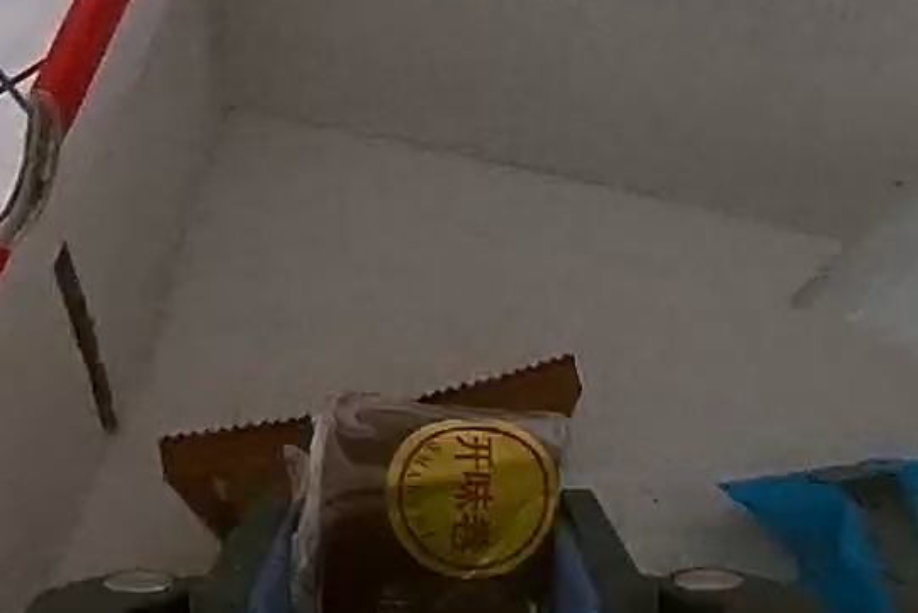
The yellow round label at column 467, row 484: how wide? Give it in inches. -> Around 0.7 in, I'd say.
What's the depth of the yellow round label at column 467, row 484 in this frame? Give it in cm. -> 13.9 cm, roughly.
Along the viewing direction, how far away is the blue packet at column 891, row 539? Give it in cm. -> It's 24.4 cm away.
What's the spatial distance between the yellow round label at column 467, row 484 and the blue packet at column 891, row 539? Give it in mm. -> I get 145 mm.
